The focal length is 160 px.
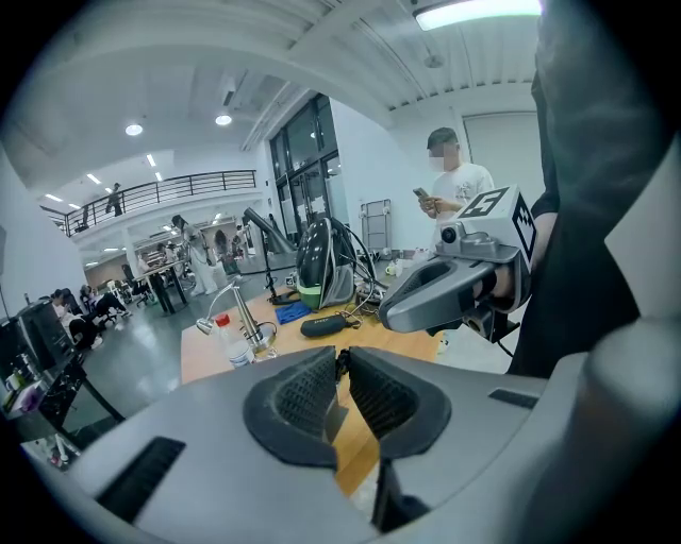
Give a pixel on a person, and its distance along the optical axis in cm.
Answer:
[458, 181], 74.9 cm

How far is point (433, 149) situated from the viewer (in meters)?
0.739

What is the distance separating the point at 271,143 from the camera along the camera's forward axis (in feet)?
15.454

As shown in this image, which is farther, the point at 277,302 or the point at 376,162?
the point at 376,162

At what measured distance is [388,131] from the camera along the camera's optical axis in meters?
2.259

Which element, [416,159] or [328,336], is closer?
[328,336]

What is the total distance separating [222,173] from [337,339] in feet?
21.522

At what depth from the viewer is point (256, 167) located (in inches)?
200.23

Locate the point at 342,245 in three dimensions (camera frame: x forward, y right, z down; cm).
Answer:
(66.6, 0.3, -10.4)

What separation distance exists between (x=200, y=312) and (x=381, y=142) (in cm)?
412.6

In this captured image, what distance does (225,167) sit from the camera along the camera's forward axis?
425.7 cm

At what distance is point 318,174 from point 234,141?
3748 mm

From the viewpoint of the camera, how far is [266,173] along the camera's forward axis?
4930mm

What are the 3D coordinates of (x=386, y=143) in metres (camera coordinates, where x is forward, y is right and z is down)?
(2.378, 0.812, -2.277)

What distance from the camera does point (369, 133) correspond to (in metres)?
2.479

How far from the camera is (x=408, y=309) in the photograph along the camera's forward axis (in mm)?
117

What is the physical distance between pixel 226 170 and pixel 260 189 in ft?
4.671

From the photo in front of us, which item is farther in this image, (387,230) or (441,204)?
(387,230)

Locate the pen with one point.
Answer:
[338, 366]
